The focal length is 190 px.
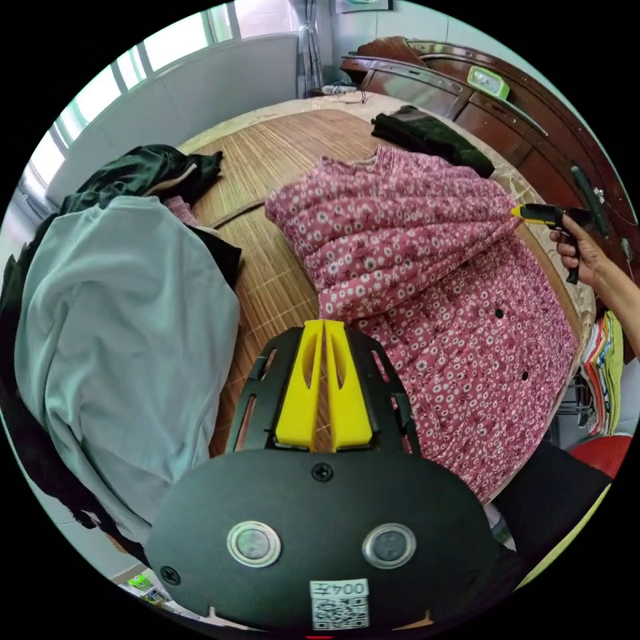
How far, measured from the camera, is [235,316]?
266mm

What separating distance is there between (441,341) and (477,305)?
0.314ft

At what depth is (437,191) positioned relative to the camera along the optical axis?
232mm

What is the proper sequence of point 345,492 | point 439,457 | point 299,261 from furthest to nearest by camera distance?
point 299,261 > point 439,457 > point 345,492

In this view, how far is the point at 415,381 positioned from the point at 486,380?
0.13m

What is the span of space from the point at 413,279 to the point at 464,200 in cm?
21.6

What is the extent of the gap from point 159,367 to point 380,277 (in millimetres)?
306

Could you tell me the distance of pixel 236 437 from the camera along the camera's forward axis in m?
0.06

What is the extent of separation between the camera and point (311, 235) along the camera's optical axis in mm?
221

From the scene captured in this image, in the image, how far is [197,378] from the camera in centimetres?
22.0

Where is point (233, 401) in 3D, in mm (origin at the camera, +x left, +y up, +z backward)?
(139, -118, -264)

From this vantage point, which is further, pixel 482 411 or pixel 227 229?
pixel 227 229

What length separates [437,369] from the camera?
0.23 m

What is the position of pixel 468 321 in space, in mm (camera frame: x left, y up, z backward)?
(-226, 7, -239)

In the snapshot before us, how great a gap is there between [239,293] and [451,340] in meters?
0.34

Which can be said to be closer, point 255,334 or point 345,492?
point 345,492

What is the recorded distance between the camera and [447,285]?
25.8 cm

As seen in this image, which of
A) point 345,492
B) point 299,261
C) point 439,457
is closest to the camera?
point 345,492

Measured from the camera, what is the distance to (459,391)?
0.718ft

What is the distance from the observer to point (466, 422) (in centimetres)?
20.8

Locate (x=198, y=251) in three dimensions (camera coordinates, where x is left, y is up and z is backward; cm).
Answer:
(18.1, 10.9, -22.9)

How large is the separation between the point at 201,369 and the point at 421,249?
13.31 inches

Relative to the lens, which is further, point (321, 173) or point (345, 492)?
point (321, 173)
